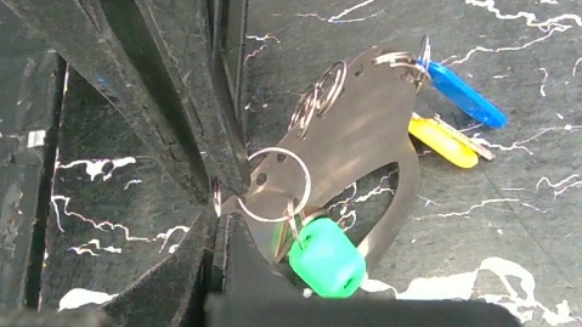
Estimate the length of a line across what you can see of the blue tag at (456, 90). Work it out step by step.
True size ~ 4.0 cm
Opposite edges: (427, 66), (502, 127)
Apparent size = sqrt((502 - 427)**2 + (127 - 66)**2) = 97 px
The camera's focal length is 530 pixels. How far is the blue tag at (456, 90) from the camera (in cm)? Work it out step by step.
Distance from the camera = focal length * true size / apparent size = 530 * 4.0 / 97 = 21.9 cm
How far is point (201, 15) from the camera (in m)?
0.12
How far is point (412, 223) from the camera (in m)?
0.22
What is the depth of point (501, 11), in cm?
23.8
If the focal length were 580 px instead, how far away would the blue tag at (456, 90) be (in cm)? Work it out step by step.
Distance from the camera = focal length * true size / apparent size = 580 * 4.0 / 97 = 23.9 cm
